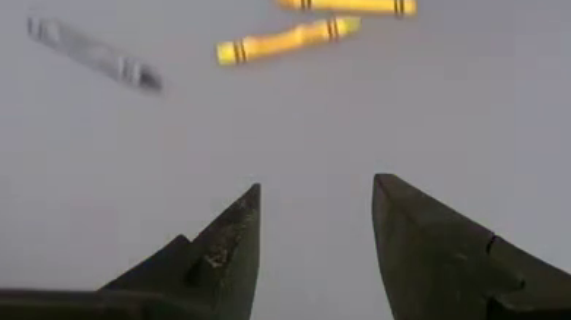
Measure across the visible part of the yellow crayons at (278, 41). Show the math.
Physical size: about 9.5 cm
Opposite edges: (216, 57), (361, 22)
Size in the image = sqrt((361 - 216)^2 + (57 - 22)^2) = 149 px
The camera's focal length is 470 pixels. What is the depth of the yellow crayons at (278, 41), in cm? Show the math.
Distance from the camera = focal length * physical size / size in the image = 470 * 9.5 / 149 = 30.0 cm
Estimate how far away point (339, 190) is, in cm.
26.2
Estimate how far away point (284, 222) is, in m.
0.25
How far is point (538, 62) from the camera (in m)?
0.30
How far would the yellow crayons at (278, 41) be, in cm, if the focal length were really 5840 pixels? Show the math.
Distance from the camera = focal length * physical size / size in the image = 5840 * 9.5 / 149 = 372.3 cm
